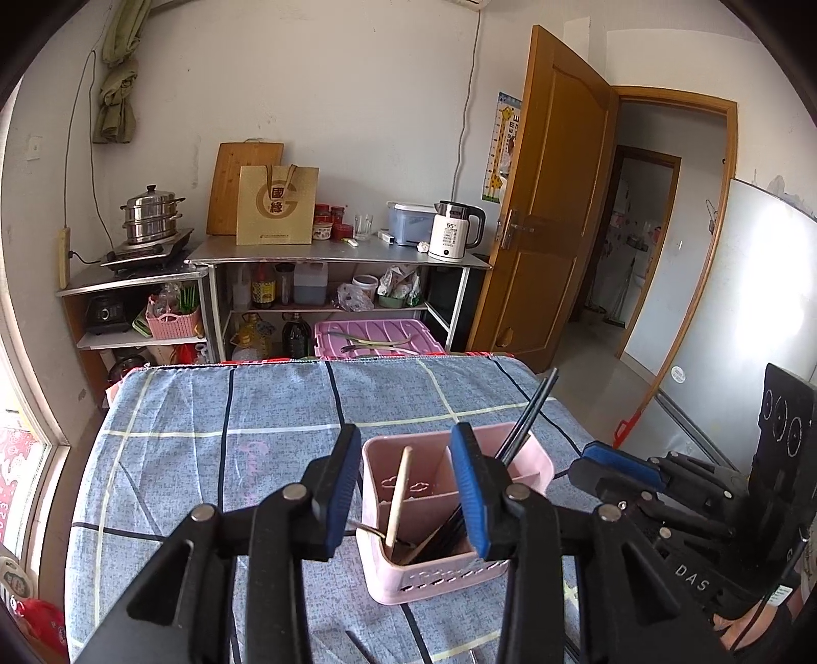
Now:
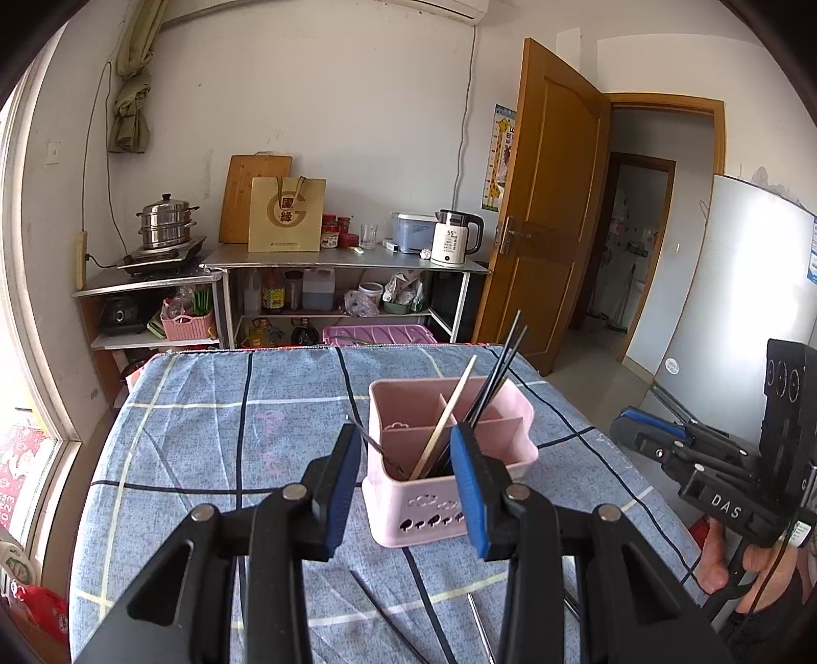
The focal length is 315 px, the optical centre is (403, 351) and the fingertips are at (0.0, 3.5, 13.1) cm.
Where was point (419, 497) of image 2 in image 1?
[421, 571]
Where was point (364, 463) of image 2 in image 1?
[358, 506]
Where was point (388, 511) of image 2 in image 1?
[386, 573]
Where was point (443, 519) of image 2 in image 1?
[446, 579]
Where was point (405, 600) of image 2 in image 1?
[405, 660]
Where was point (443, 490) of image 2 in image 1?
[445, 566]
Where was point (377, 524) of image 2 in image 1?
[373, 582]
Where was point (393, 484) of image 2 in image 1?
[391, 566]
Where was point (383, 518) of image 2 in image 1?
[380, 578]
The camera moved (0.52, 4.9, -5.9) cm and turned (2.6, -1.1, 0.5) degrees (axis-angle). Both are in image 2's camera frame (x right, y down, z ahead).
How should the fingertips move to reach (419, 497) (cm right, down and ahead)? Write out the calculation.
Same point in image 1: (421, 571)
Lens distortion: too large to triangulate
Depth ≈ 23.9 cm
Right of the camera ≈ 1.3 cm
Down from the camera ≈ 12.1 cm
Offset = (right, down, depth) - fingertips = (1.3, 12.1, 23.9) - (0.0, 3.5, 13.1) = (1.3, 8.6, 10.8) cm
Is that point where the fingertips would close? no
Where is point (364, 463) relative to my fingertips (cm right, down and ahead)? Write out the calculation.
Same point in image 1: (358, 506)
Lens distortion: too large to triangulate
Depth ≈ 36.6 cm
Right of the camera ≈ -4.8 cm
Down from the camera ≈ 13.7 cm
Offset = (right, down, depth) - fingertips = (-4.8, 13.7, 36.6) - (0.0, 3.5, 13.1) = (-4.8, 10.2, 23.5) cm
Is that point where the fingertips would close? no
